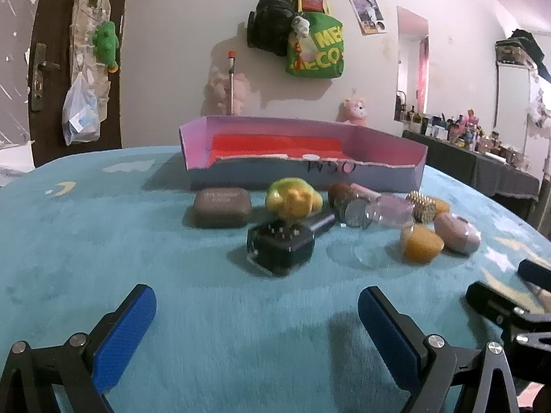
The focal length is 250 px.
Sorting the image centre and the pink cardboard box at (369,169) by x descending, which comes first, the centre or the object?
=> The object.
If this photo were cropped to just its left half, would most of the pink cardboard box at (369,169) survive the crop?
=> No.
